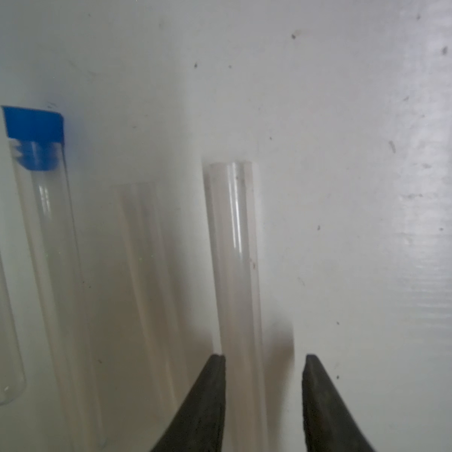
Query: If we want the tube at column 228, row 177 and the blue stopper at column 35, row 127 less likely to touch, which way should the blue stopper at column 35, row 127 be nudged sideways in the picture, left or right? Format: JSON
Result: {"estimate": "left"}
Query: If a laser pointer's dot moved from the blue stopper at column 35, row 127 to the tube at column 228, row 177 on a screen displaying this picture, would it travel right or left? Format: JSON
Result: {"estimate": "right"}
